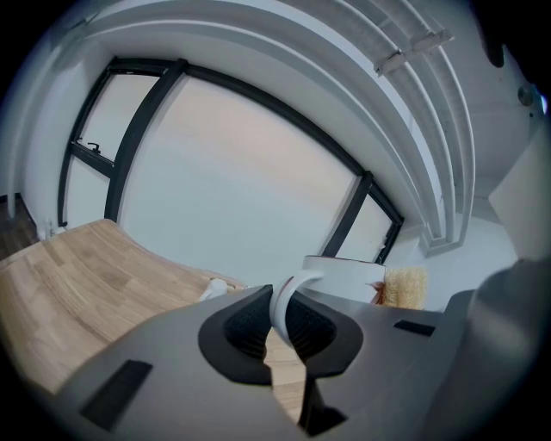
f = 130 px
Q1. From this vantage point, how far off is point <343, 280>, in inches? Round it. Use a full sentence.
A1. The camera is separated from point <343, 280> by 4 inches.

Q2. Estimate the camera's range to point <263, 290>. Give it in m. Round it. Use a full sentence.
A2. Point <263, 290> sits 0.10 meters from the camera.

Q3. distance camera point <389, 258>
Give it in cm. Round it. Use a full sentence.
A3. Point <389, 258> has a depth from the camera of 115 centimeters.

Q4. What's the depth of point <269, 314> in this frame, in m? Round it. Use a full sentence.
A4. In this image, the depth of point <269, 314> is roughly 0.09 meters.

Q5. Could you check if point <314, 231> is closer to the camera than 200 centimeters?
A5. yes

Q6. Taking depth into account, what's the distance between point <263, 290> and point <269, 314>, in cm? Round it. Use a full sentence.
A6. From point <263, 290> to point <269, 314> it is 2 centimeters.

